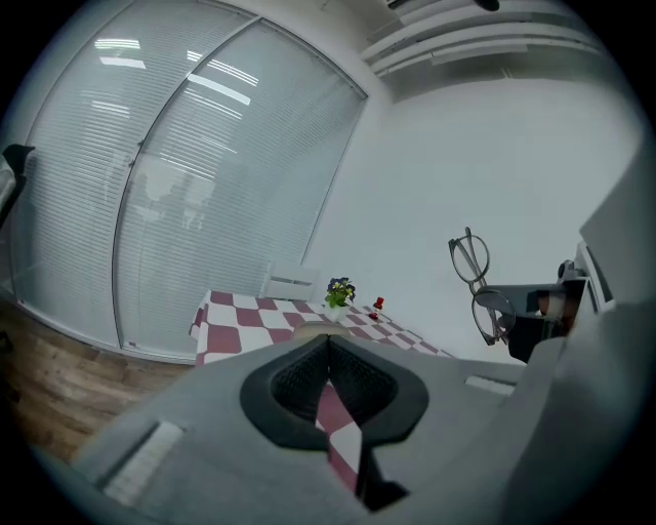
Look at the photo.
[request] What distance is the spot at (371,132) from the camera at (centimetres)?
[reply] Close to 103.3 cm.
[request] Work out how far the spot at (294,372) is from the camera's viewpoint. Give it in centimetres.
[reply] It's roughly 6.9 cm from the lens.
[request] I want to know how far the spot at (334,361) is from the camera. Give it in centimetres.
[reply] Around 9.6 cm.
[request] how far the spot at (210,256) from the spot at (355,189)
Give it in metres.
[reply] 1.043 m or so.
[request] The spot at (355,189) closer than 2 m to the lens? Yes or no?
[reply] yes
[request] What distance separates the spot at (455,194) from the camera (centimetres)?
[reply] It's about 62.5 cm away.
